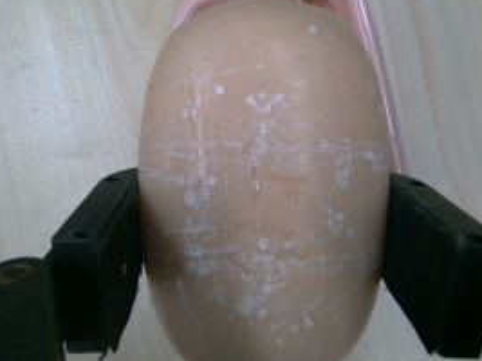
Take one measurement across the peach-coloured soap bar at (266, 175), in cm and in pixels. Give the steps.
Physical span: about 5.4 cm
Edge pixels: (140, 187), (392, 165)
Span in pixels = sqrt((392 - 140)^2 + (187 - 165)^2) = 253 px
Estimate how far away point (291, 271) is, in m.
0.075
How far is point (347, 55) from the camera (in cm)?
8.0
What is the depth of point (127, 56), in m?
0.200
